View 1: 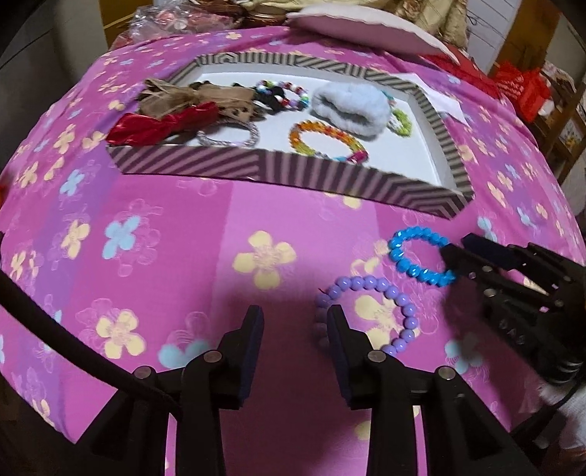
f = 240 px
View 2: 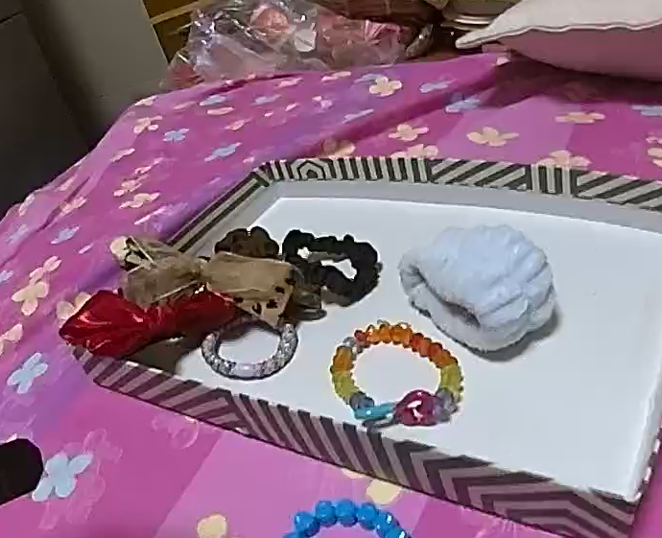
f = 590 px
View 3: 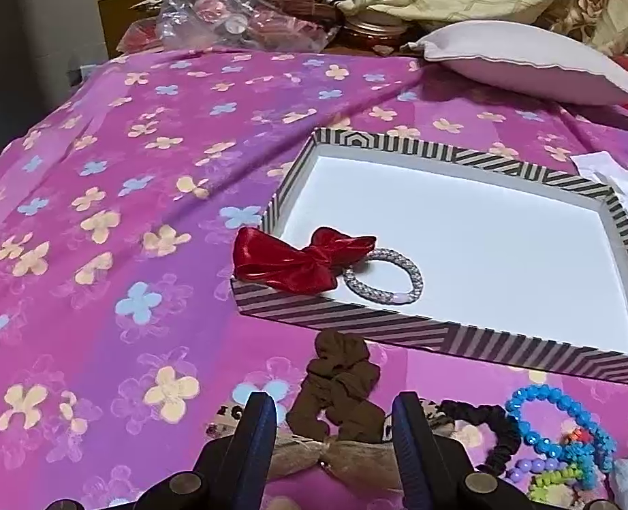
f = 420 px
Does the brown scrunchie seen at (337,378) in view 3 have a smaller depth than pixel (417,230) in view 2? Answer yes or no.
Yes.

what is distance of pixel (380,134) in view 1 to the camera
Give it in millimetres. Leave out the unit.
234

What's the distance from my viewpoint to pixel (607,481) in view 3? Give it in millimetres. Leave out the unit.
189

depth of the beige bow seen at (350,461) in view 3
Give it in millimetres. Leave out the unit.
190

